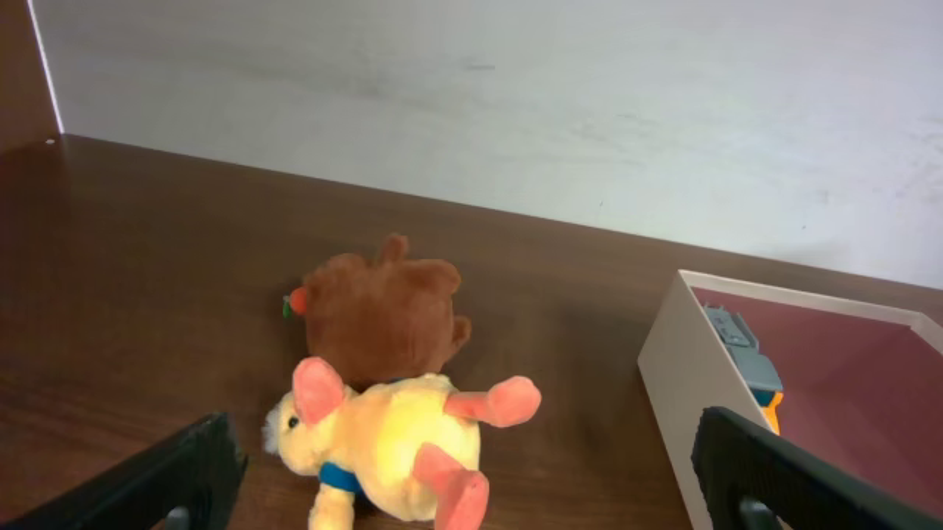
With 9 cm more along my pointing direction, would I still be short of the container at (685,374)?
yes
Tell me whether the jaws would still fall short of the yellow plush at (392,433) once pushed 5 cm along their axis.
yes
How far do the fingertips need to slide left or right to match up with the yellow plush at (392,433)? [cm] Reply in plain English.
The lateral offset of the yellow plush at (392,433) from the gripper fingertips is 3.6 cm left.
So is the container at (685,374) left of the fingers, or right of them? Reply in plain English.
With the gripper as reference, the container at (685,374) sits to the right.
